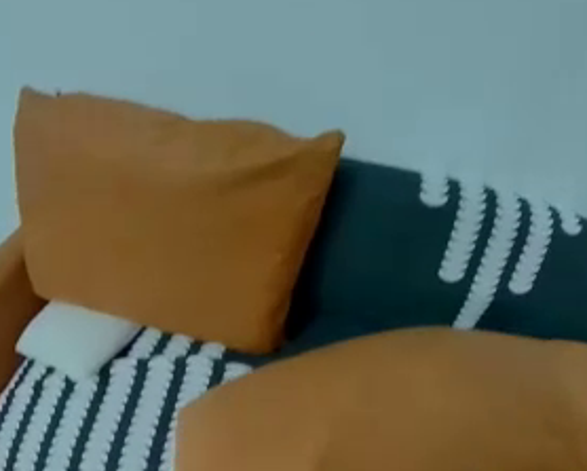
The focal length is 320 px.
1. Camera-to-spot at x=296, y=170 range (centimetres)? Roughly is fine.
42 centimetres.
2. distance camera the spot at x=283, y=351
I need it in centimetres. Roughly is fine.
53 centimetres.
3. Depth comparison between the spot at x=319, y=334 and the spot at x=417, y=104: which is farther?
The spot at x=319, y=334.
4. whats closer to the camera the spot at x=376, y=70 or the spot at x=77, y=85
The spot at x=376, y=70.
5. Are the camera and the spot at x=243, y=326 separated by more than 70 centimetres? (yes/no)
No.
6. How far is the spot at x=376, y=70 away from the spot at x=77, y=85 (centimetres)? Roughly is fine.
53 centimetres.
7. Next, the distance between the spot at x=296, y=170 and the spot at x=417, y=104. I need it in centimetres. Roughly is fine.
23 centimetres.
